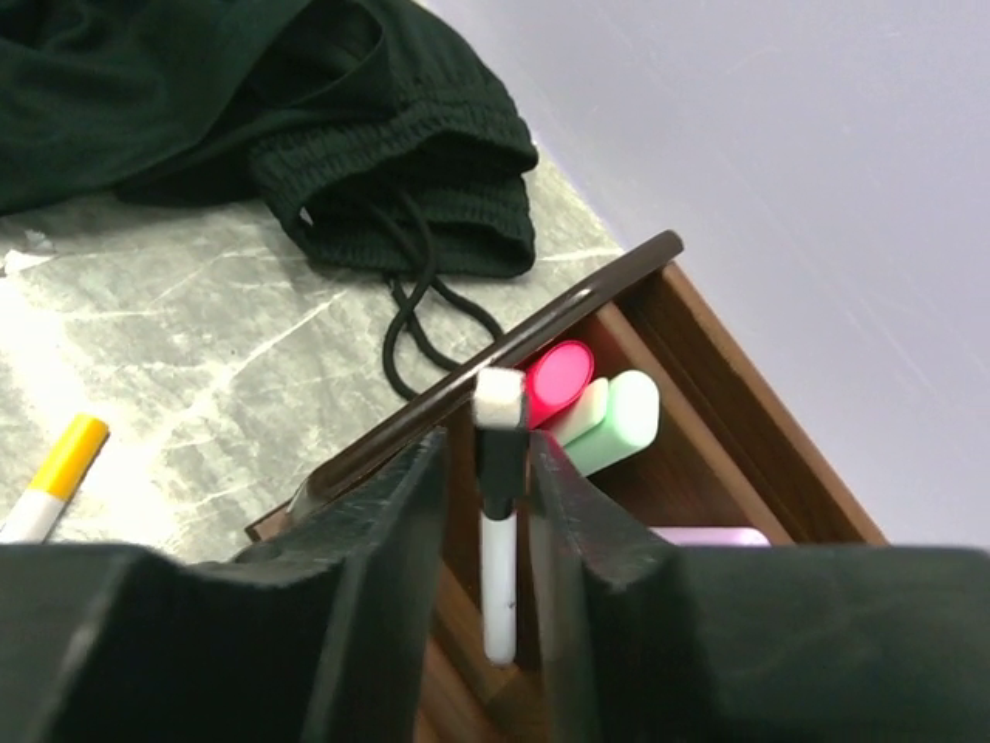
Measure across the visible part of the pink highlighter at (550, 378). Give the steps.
Physical span ≈ 1.6 cm
Opposite edges: (534, 362), (574, 402)
Apparent span = sqrt((574 - 534)^2 + (402 - 362)^2) = 57 px
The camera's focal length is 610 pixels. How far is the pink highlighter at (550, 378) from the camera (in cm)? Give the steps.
Distance = focal length * physical span / apparent span = 610 * 1.6 / 57 = 17.1 cm
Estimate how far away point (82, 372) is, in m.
0.23
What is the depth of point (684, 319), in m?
0.20
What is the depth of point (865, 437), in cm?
34.8
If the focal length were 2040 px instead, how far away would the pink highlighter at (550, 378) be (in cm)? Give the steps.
Distance = focal length * physical span / apparent span = 2040 * 1.6 / 57 = 57.3 cm
